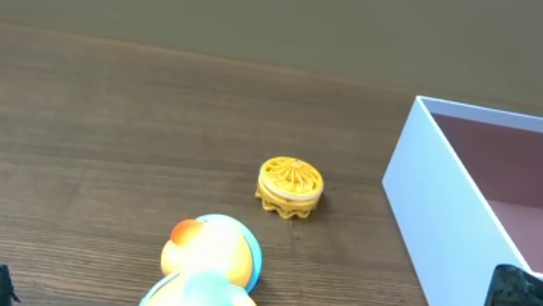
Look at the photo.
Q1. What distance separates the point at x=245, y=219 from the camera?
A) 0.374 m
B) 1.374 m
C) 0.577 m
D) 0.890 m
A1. A) 0.374 m

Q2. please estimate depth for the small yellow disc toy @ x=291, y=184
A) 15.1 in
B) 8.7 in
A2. A) 15.1 in

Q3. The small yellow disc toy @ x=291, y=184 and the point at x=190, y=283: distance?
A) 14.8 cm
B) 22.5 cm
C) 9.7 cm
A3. A) 14.8 cm

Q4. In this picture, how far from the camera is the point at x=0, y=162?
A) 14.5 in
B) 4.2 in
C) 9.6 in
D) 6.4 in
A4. A) 14.5 in

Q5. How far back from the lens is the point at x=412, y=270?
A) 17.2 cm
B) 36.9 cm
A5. B) 36.9 cm

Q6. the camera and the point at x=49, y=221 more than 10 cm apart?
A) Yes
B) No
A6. A) Yes

